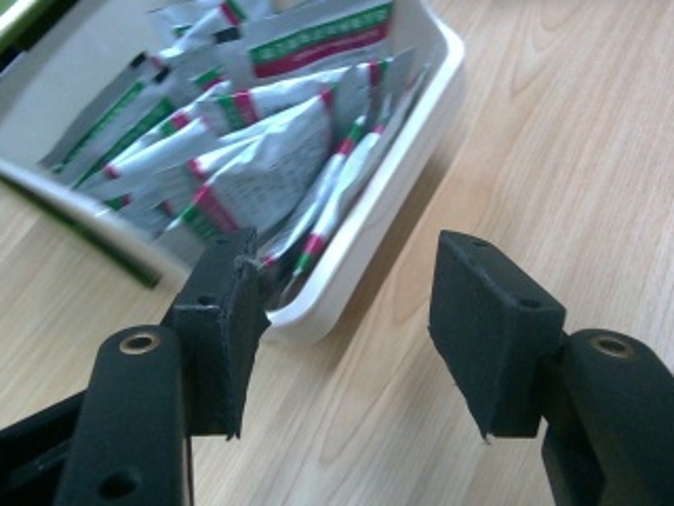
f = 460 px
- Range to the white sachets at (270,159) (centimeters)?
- 15.2cm
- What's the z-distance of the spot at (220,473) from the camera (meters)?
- 0.177m
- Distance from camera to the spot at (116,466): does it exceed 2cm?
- yes
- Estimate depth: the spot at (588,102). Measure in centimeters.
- 20.3cm
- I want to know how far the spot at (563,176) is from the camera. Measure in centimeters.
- 18.9cm
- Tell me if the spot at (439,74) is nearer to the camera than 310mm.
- yes
